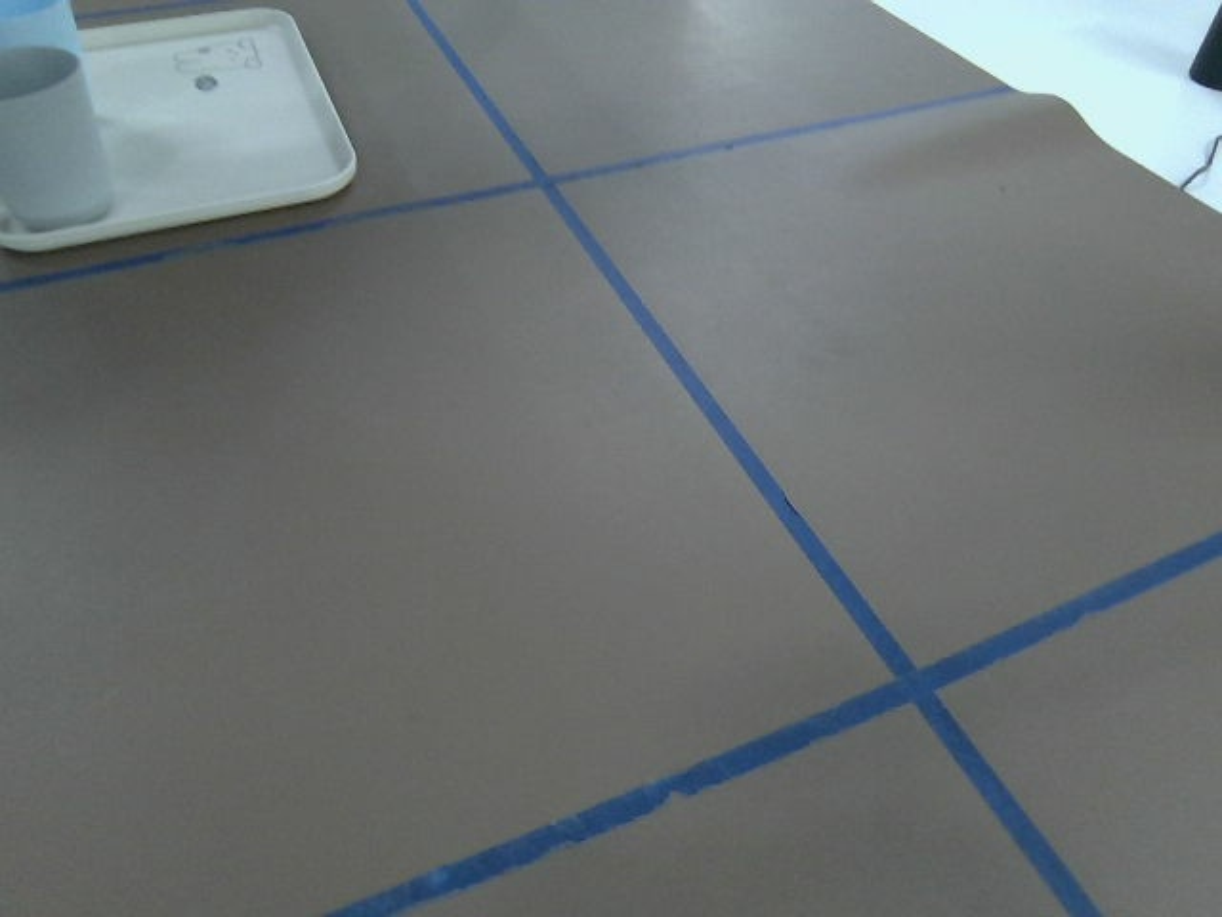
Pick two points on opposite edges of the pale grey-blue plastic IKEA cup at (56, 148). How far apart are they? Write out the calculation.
True size: about 10.2 cm
Endpoints: (56, 48), (56, 228)
Size in the image = 228 - 48 = 180 px
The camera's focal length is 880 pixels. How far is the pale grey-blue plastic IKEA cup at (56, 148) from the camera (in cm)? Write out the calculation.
Depth = focal length * true size / size in the image = 880 * 10.2 / 180 = 49.9 cm
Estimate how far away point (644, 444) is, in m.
0.42
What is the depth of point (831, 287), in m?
0.51
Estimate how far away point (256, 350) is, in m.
0.46
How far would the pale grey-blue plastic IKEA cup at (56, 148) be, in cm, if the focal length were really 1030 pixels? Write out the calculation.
Depth = focal length * true size / size in the image = 1030 * 10.2 / 180 = 58.4 cm
